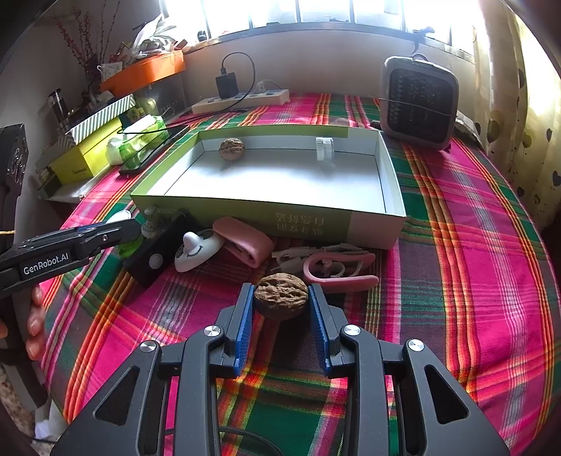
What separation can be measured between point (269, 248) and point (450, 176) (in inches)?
9.81

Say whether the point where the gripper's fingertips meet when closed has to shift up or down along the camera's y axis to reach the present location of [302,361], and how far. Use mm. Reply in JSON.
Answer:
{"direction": "down", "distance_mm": 35}

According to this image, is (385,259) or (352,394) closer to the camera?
(352,394)

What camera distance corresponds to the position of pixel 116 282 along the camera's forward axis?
156mm

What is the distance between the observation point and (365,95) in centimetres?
45.8

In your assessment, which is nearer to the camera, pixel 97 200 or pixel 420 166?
pixel 420 166

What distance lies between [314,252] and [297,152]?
0.521 feet

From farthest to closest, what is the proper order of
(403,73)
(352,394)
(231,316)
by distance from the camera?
(403,73) → (231,316) → (352,394)

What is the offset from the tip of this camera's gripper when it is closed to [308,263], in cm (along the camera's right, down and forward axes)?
(1.7, -1.9, 0.2)

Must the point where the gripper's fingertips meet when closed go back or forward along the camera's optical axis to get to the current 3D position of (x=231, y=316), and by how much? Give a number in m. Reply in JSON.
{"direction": "back", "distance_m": 0.039}

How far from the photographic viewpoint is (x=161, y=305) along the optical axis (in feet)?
0.455

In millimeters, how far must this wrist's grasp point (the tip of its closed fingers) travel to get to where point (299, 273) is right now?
19

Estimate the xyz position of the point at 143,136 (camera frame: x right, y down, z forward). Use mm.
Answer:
(-284, -207, 354)

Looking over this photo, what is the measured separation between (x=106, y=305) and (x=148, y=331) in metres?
0.061

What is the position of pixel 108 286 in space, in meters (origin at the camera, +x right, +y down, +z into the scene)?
(-0.161, 0.049, 0.153)

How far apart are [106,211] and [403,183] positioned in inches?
15.32

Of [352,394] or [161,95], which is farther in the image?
[161,95]

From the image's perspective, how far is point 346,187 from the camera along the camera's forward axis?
0.199m

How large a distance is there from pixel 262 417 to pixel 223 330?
0.062 metres

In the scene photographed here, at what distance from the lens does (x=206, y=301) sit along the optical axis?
0.139 metres

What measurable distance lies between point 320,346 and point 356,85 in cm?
60.5

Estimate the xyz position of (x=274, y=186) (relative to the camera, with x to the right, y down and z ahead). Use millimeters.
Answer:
(-4, -48, 211)

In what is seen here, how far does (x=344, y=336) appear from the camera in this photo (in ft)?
0.244

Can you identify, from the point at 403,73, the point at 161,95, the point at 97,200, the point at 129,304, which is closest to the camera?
the point at 129,304

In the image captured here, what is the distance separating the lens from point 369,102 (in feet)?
1.387

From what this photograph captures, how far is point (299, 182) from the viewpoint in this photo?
21.1 cm

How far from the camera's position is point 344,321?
8.5 centimetres
